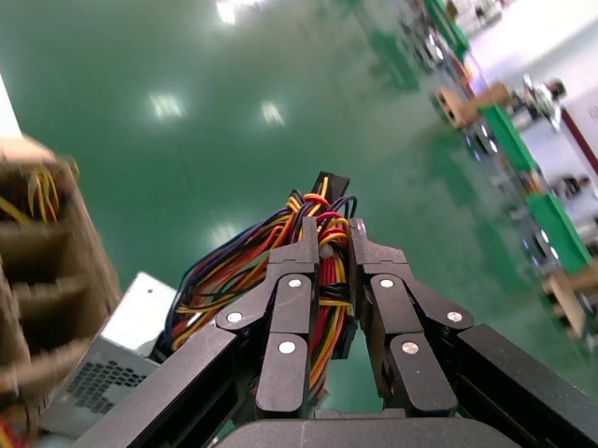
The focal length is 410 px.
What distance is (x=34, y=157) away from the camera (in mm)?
520

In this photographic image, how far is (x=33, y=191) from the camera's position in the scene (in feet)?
1.686

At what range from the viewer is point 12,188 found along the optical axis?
520mm

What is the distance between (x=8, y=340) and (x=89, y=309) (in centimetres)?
9.3

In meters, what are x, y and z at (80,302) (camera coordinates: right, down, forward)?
(-0.288, 0.105, 0.539)

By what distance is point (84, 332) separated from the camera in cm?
53.7

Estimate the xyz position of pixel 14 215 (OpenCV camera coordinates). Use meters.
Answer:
(-0.354, -0.011, 0.510)

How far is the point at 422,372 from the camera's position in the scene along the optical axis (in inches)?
3.25

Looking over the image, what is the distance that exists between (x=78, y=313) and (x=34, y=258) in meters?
0.098

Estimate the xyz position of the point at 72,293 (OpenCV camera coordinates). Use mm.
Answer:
(-287, 89, 518)

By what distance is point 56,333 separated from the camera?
56.1cm

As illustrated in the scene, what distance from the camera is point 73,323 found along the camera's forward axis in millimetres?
547

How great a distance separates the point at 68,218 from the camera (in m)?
0.546

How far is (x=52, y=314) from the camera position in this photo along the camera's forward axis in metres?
0.545
